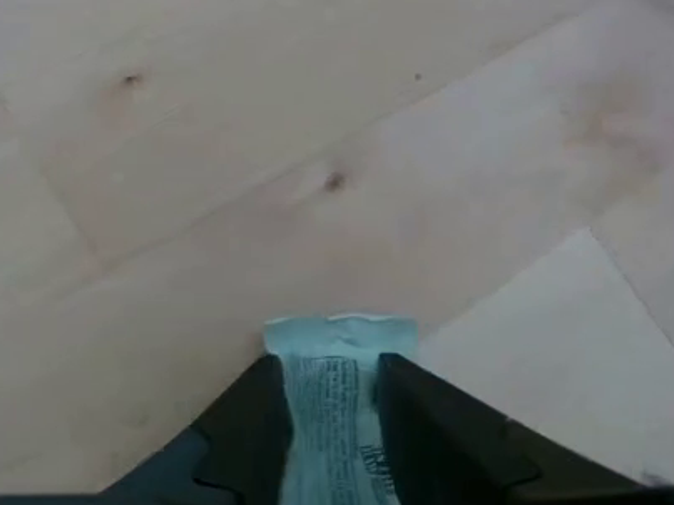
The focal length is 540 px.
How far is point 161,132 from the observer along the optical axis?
10.8cm

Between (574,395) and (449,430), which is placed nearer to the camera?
(449,430)

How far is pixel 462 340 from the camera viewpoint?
0.378 feet

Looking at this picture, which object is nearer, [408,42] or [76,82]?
[76,82]

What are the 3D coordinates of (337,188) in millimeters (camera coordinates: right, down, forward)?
(0, -14, 116)

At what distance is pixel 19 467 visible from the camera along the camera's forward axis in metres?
0.086

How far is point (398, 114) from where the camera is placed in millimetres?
124

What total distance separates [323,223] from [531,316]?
49mm

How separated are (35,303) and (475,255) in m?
0.090

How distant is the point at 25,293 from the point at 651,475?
0.433 ft

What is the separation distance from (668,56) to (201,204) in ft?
0.416

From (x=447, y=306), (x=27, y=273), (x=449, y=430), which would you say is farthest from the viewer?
(x=447, y=306)

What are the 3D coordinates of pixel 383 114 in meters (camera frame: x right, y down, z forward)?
(0.010, -0.030, 0.123)

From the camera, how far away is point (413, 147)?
0.123 meters

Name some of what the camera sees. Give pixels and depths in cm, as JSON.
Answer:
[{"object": "pinched pale-green sachet", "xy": [333, 438], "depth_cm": 9.6}]

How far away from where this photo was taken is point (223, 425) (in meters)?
0.072

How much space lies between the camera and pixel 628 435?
0.395ft

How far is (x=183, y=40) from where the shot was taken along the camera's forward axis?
0.114 m
